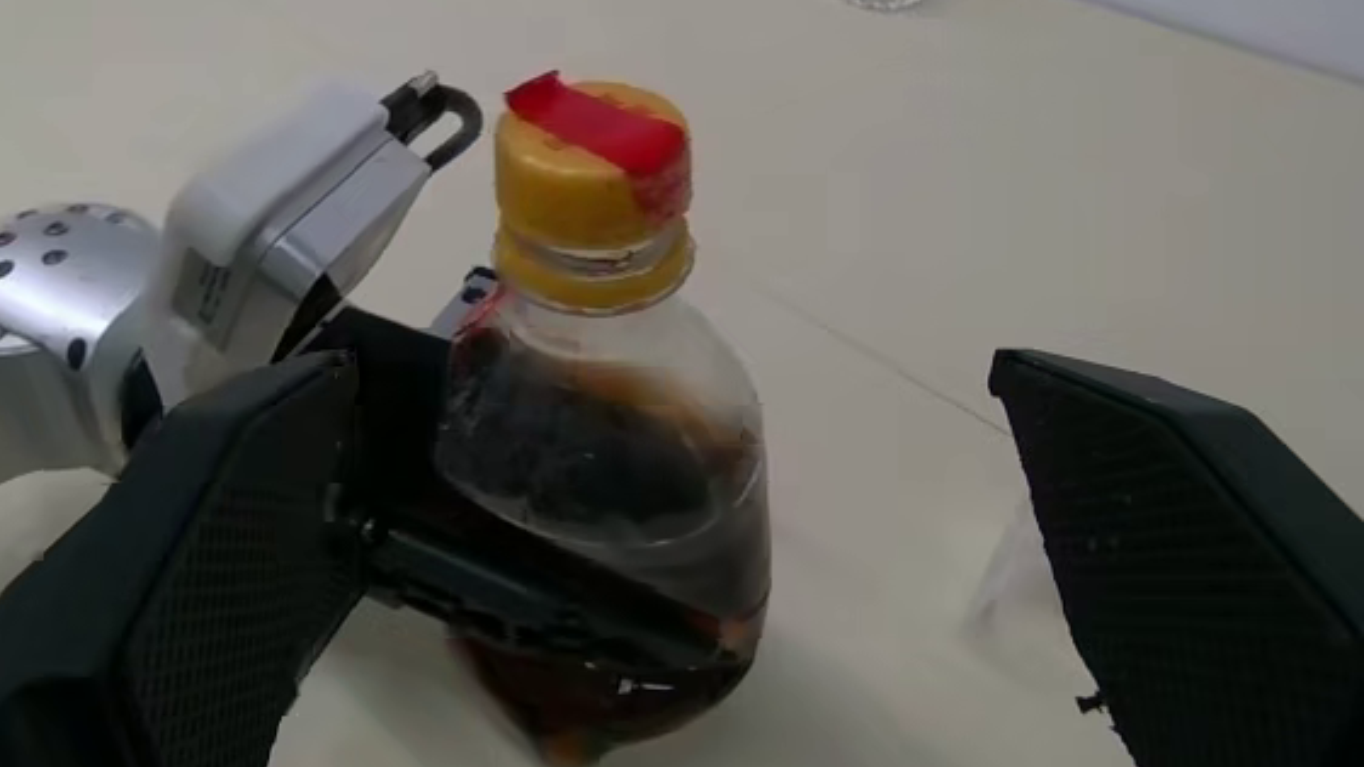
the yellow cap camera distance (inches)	5.0
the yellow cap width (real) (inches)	1.1
